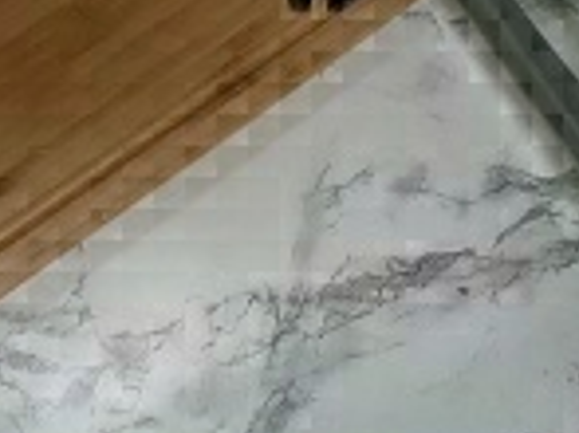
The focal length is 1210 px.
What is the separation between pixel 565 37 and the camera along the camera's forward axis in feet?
1.812

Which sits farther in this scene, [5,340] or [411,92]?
[411,92]

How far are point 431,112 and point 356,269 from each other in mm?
76

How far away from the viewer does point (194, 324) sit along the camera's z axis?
0.511m

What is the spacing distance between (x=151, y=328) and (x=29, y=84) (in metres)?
0.114

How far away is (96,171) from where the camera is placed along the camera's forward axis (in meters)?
0.491

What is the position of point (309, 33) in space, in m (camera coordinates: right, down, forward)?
(0.008, -0.076, 0.511)

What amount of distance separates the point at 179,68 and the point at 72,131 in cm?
5.1

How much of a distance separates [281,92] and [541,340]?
15.4 cm

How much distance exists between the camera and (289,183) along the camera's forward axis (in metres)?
0.524

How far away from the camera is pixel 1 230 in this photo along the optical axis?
48.1cm

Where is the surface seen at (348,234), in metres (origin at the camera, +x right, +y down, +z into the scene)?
(0.025, 0.008, 0.527)

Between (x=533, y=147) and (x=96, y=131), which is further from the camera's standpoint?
(x=533, y=147)

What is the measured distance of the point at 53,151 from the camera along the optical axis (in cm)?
48.6

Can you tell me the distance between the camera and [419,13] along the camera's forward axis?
0.541m

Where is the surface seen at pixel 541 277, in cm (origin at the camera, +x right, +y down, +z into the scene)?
(10.6, 2.6, 54.1)

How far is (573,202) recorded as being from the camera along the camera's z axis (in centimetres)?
54.6

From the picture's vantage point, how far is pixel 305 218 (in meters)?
0.524

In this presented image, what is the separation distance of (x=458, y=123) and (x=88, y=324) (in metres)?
0.182

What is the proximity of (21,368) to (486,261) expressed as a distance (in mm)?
203
